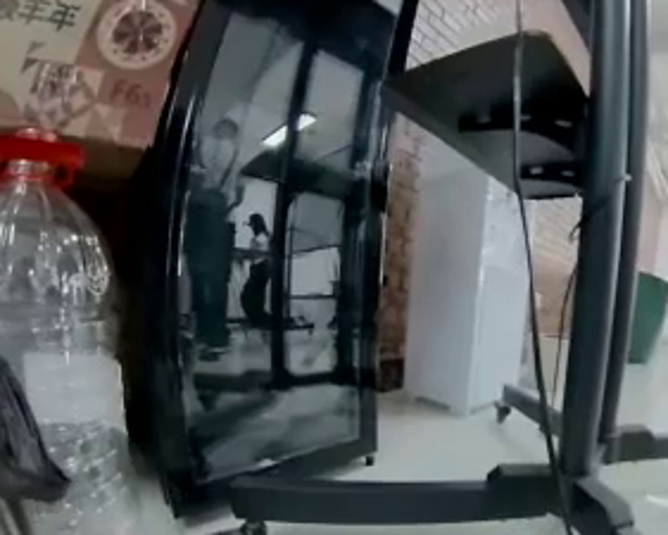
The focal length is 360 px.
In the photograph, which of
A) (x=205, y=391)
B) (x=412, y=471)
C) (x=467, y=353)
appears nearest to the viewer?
(x=205, y=391)

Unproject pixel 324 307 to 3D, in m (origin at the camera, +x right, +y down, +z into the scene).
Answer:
(-0.017, 0.066, 0.629)

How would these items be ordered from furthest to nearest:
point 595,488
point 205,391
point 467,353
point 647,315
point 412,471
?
point 647,315
point 467,353
point 412,471
point 205,391
point 595,488

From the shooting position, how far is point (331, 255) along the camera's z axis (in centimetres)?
63.9

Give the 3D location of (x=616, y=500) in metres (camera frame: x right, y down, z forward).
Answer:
(0.281, 0.246, 0.242)

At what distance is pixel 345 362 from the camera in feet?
2.10

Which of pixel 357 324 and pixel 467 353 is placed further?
pixel 467 353

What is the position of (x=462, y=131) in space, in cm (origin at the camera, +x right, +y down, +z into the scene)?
(15.7, -19.0, 47.6)

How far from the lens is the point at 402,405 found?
1.06 meters

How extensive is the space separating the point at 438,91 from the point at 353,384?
480 mm

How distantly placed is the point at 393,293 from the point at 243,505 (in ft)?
2.85

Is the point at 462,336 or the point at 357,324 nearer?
the point at 357,324

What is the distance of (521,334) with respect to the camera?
41.15 inches

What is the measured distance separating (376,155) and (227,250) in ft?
0.98

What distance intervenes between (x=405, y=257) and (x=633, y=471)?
0.94 m

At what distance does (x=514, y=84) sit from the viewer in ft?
1.13

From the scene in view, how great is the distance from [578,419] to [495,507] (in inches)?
6.18

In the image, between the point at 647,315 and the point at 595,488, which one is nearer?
the point at 595,488

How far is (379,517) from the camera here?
1.238ft

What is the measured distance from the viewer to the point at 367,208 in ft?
2.18

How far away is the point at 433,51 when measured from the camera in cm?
131.0

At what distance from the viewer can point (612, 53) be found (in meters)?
0.33

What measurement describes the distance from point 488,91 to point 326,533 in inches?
24.08
